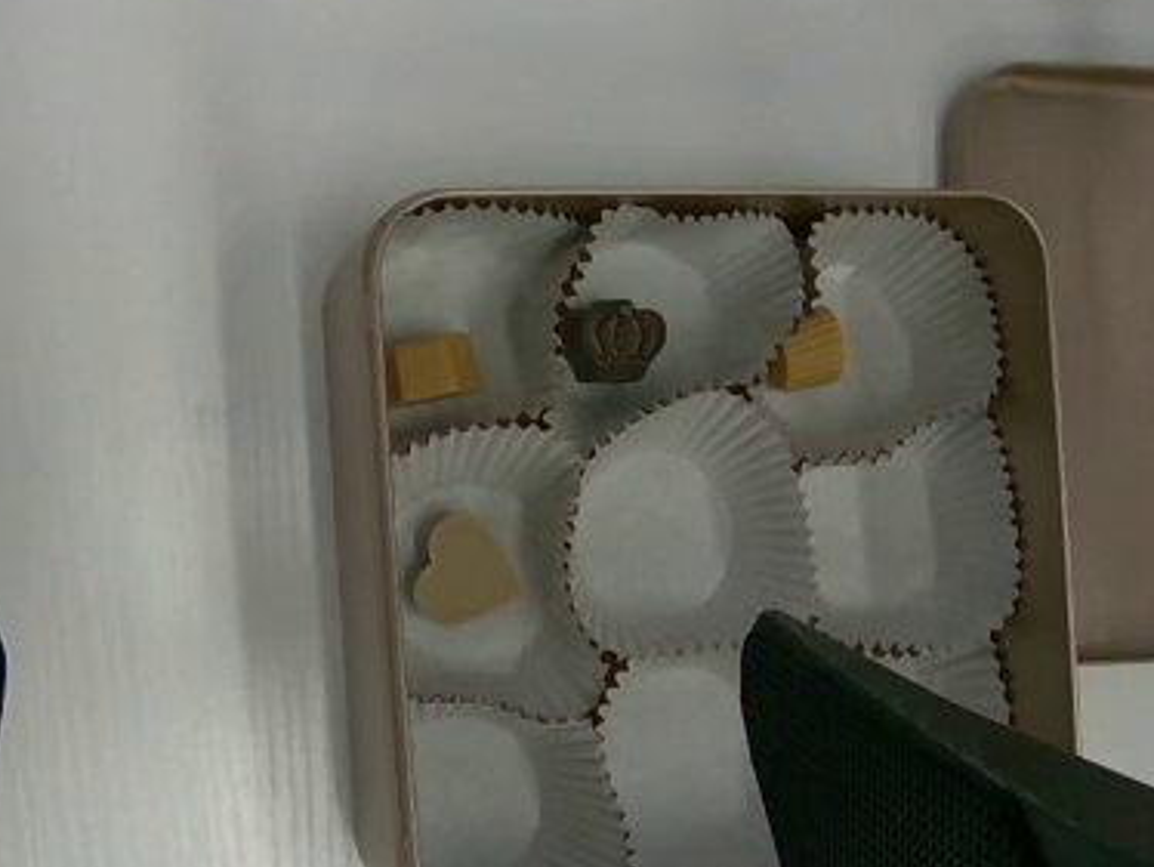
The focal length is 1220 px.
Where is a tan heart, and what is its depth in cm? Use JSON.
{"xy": [467, 581], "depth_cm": 32.0}
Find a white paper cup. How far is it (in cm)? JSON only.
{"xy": [513, 806], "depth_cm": 33.0}
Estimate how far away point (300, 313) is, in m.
0.325
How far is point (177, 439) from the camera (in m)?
0.317
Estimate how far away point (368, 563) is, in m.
0.298
